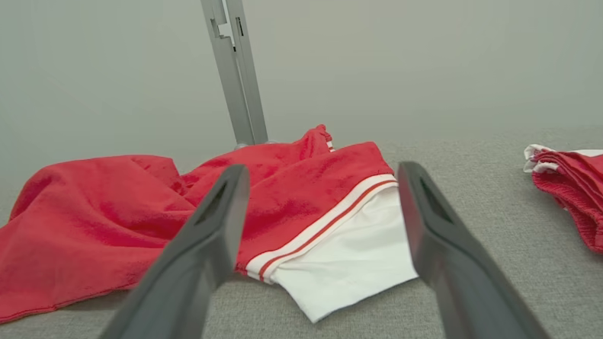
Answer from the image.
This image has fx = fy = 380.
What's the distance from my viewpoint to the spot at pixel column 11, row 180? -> Around 0.519 m
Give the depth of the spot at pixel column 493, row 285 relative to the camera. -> Around 0.070 m
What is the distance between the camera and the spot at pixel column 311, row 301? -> Around 0.246 m
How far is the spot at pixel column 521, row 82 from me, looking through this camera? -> Around 0.687 m
